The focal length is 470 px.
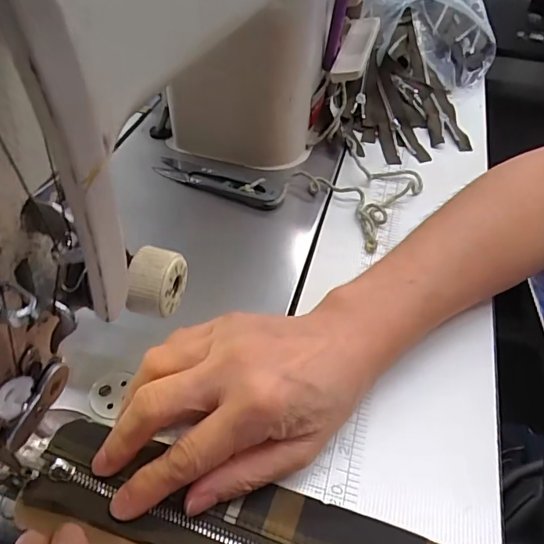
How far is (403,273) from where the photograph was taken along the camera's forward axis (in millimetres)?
259

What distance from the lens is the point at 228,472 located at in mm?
203

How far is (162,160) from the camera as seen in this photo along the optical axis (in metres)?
0.38

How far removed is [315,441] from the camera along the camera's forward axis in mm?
212

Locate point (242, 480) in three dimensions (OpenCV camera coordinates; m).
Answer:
(-0.013, 0.089, 0.204)

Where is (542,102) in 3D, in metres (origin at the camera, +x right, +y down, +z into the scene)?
(0.784, -0.492, 1.373)

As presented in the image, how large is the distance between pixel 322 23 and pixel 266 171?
113 mm

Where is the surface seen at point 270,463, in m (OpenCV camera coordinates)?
(-0.001, 0.084, 0.207)

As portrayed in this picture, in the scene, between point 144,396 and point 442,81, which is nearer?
point 144,396

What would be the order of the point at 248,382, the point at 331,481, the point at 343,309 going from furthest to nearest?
the point at 343,309
the point at 331,481
the point at 248,382

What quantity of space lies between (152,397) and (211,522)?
6.3cm

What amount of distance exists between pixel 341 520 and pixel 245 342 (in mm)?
88

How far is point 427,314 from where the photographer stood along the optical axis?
0.843 ft

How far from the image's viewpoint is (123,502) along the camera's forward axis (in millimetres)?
204

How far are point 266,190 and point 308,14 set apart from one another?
0.12 m

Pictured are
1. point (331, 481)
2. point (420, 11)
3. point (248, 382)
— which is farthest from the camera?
point (420, 11)

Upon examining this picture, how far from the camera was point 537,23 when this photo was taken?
218.4 centimetres

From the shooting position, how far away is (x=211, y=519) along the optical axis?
20.7 cm

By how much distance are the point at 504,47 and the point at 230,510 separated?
257.2cm

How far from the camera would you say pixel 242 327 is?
22.4cm

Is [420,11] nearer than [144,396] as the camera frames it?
No

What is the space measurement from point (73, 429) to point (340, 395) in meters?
0.13

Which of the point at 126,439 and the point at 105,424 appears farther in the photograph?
the point at 105,424
